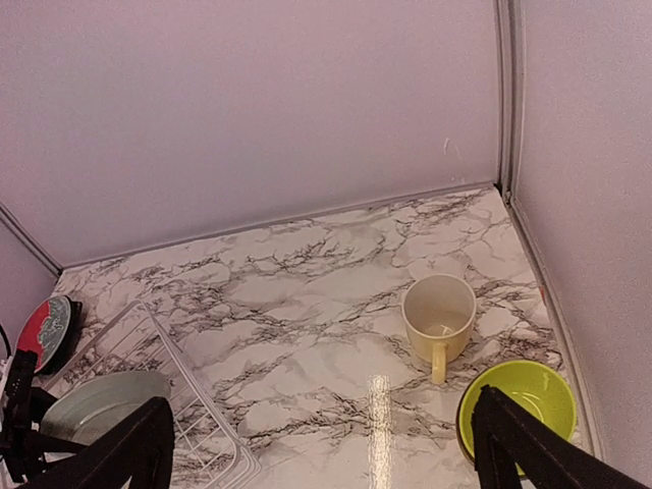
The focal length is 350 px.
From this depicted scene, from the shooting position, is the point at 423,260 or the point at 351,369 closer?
the point at 351,369

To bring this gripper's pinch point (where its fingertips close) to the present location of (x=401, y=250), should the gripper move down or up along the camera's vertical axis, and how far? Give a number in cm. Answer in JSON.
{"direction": "up", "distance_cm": 3.9}

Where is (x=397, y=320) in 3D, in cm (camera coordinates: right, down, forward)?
(11.0, 10.7, 46.3)

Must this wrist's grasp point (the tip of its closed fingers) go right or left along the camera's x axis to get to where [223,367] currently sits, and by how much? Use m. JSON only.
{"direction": "left", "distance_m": 0.141}

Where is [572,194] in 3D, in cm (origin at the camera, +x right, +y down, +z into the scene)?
(32.5, -6.1, 36.3)

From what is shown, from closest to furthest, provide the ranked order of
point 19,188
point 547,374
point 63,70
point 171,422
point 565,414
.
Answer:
point 171,422, point 565,414, point 547,374, point 63,70, point 19,188

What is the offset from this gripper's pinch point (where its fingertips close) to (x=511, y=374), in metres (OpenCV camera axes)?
(0.191, 0.079, 0.200)

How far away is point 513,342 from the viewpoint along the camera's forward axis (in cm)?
38.7

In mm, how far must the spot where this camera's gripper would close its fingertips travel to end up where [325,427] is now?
345

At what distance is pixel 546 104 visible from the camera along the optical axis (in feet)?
1.23

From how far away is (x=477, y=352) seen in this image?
1.300 ft

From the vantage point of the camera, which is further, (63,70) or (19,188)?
(19,188)

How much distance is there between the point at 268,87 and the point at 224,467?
54.5 cm

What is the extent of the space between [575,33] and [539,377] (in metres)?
0.36

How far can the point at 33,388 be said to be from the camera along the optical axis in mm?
280

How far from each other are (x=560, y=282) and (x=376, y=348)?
292 mm

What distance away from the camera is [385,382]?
16.10 inches

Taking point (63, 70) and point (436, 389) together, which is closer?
point (436, 389)

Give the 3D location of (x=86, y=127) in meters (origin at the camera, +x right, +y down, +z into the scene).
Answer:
(-0.444, -0.219, 0.549)

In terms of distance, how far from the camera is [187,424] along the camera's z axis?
43.7 centimetres

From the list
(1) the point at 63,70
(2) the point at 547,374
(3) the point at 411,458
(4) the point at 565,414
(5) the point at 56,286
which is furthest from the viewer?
(5) the point at 56,286

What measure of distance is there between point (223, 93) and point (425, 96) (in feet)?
1.04

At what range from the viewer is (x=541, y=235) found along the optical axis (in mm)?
486

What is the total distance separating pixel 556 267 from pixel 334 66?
0.45 m

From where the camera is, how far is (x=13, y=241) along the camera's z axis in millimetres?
743

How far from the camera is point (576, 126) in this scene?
0.32 meters

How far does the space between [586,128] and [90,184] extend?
866 mm
